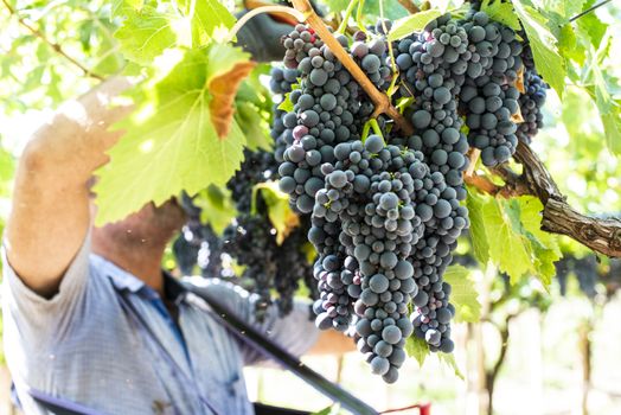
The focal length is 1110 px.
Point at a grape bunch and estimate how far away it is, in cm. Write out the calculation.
Location: (492, 89)
Opposite edges: (485, 13), (494, 165)
Span in pixels = √((494 − 485)² + (165 − 13)²) = 152 px
Actual span ≈ 13.3 cm
Depth = focal length × actual span / span in pixels = 1110 × 13.3 / 152 = 97.1 cm
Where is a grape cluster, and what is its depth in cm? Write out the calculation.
Location: (371, 244)
Opposite edges: (371, 135), (371, 368)
Span in pixels = 368 − 135 = 233 px
Actual span ≈ 18.9 cm
Depth = focal length × actual span / span in pixels = 1110 × 18.9 / 233 = 90.0 cm
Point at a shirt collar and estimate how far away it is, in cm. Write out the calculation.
Location: (138, 283)
Opposite edges: (91, 260), (184, 295)
Span in pixels = √((184 − 91)² + (295 − 260)²) = 99 px
Actual span ≈ 15.2 cm
Depth = focal length × actual span / span in pixels = 1110 × 15.2 / 99 = 170.4 cm
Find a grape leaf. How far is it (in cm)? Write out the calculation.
Location: (168, 139)
Opposite edges: (100, 224), (228, 46)
Span in pixels = √((228 − 100)² + (224 − 46)²) = 219 px
Actual span ≈ 16.6 cm
Depth = focal length × actual span / span in pixels = 1110 × 16.6 / 219 = 84.1 cm
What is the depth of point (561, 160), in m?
2.502
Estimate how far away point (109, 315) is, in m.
1.585
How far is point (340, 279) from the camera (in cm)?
93.1
